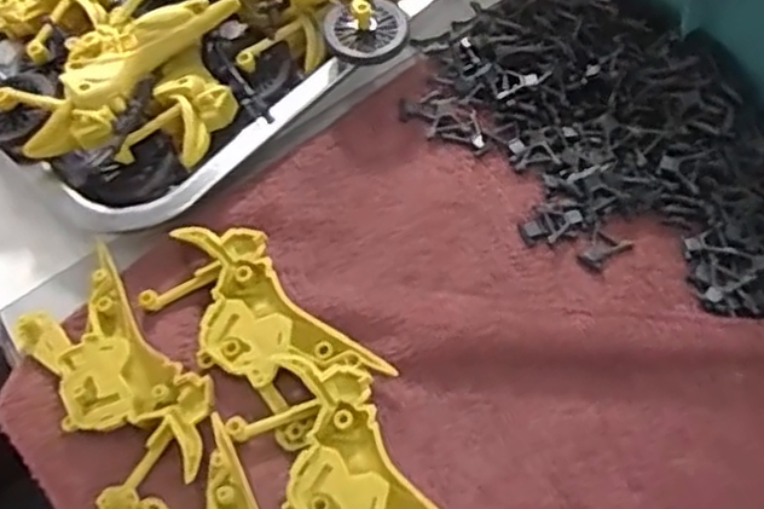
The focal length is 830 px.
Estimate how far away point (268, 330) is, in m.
0.32
